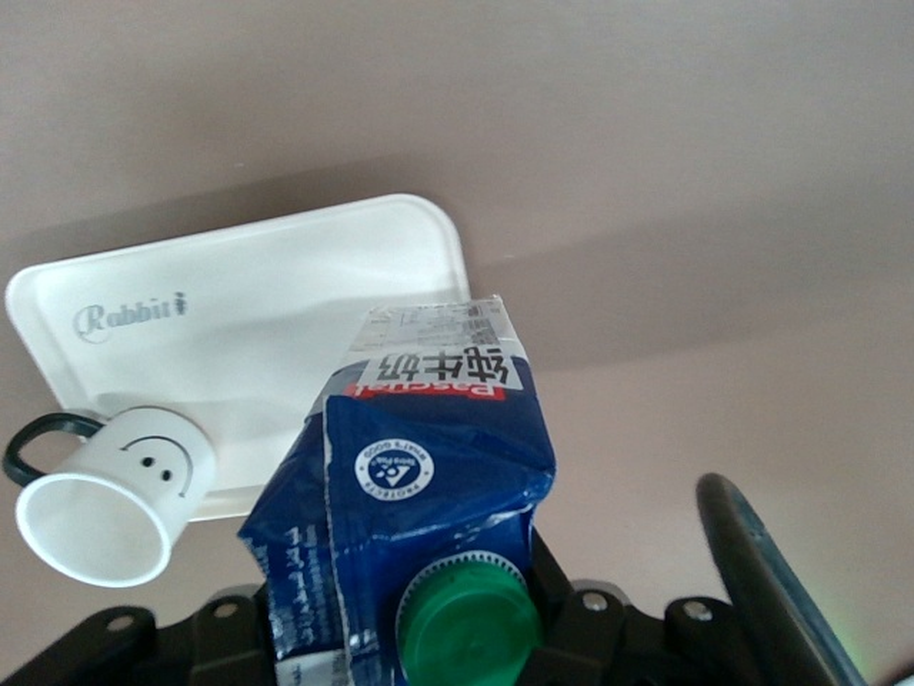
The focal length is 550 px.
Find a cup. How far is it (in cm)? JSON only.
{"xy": [103, 518], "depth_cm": 37.9}
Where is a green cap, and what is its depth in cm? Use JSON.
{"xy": [467, 629], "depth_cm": 11.2}
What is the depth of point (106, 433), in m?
0.371
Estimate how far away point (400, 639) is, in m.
0.115
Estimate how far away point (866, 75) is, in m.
0.301
